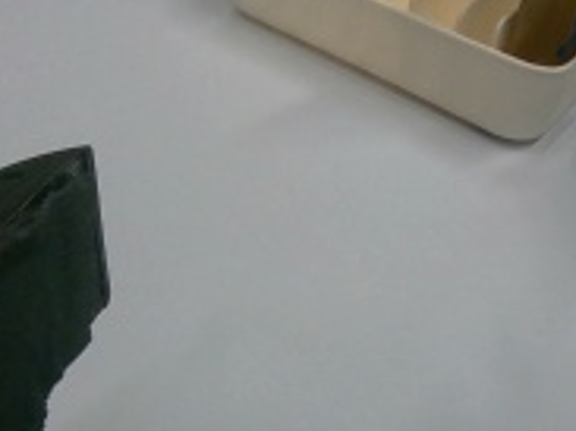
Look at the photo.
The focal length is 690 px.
What distance is pixel (480,73) from the camera at? Reply in plain English.
Answer: The estimated depth of pixel (480,73) from the camera is 327 mm.
Need depth of pixel (407,133) from the camera. Reply in plain English.
Answer: From the lens, pixel (407,133) is about 347 mm away.
I'd like the distance from the camera to pixel (445,253). Reply in plain English.
Answer: The camera sees pixel (445,253) at a depth of 281 mm.
Compute the norm of the vector from pixel (445,253) to pixel (284,284). Reply in plain English.
Answer: The distance from pixel (445,253) to pixel (284,284) is 70 mm.
